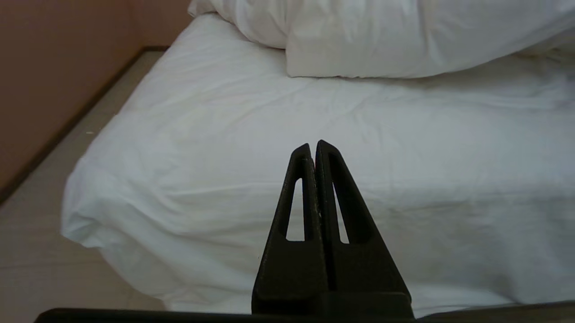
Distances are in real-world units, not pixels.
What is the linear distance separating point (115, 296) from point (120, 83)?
4.887 ft

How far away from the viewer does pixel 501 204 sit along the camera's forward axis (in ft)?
1.227

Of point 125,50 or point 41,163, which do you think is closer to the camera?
point 41,163

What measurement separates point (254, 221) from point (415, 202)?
0.202 m

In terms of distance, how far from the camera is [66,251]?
90.2 centimetres

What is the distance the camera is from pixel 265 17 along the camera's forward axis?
605mm

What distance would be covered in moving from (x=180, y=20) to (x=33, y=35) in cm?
121.1

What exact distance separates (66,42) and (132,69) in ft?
2.064

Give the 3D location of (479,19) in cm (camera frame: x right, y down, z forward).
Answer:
(26.1, -19.8, 39.2)

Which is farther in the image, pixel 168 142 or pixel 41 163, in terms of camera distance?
pixel 41 163

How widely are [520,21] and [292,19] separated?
33.3 cm

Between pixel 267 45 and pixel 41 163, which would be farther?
pixel 41 163

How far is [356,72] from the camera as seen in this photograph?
19.40 inches

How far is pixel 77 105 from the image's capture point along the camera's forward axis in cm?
148.8

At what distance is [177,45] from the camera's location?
70.9 cm

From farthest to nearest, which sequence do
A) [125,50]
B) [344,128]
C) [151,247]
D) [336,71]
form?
1. [125,50]
2. [336,71]
3. [344,128]
4. [151,247]

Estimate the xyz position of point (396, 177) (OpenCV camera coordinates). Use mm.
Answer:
(137, 14, 364)

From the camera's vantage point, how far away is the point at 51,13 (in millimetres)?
1341

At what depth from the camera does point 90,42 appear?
5.310 feet

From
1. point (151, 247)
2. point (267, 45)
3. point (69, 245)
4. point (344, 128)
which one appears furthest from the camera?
point (69, 245)

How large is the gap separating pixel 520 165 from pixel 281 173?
12.13 inches

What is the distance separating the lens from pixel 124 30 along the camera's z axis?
2.005 meters

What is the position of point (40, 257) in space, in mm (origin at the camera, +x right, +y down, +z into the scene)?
(-739, 275, 886)
